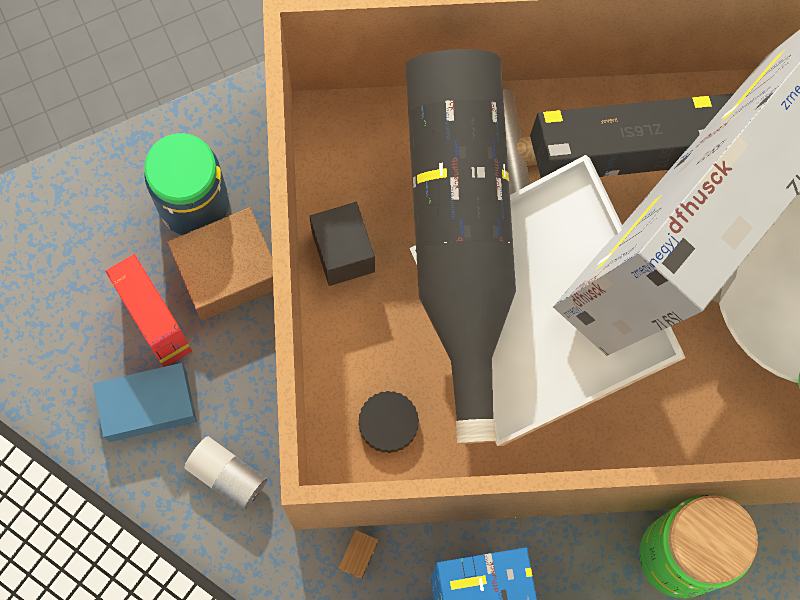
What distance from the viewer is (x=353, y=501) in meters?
1.17

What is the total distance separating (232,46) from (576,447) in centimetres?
126.6

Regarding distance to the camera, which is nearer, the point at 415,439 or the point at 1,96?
the point at 415,439

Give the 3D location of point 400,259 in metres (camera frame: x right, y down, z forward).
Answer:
(0.000, -0.035, 1.383)

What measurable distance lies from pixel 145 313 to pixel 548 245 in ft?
1.07

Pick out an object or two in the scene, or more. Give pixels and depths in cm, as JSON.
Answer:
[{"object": "jar", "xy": [698, 546], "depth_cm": 118.7}, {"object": "cap", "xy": [388, 421], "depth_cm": 133.5}]

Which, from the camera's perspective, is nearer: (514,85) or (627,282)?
(627,282)

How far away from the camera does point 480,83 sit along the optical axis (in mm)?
1236

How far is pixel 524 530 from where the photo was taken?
1.33 meters

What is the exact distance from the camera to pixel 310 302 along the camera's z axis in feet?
4.50

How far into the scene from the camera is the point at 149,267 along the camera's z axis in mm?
1383

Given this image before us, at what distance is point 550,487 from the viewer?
1169mm

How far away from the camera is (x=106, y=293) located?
1.38m

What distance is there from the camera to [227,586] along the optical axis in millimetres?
1317

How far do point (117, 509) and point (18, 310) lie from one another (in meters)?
0.20

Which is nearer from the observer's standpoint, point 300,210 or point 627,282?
point 627,282

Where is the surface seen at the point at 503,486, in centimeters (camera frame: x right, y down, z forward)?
(7.6, 13.6, 116.9)

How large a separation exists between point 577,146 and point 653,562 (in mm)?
334
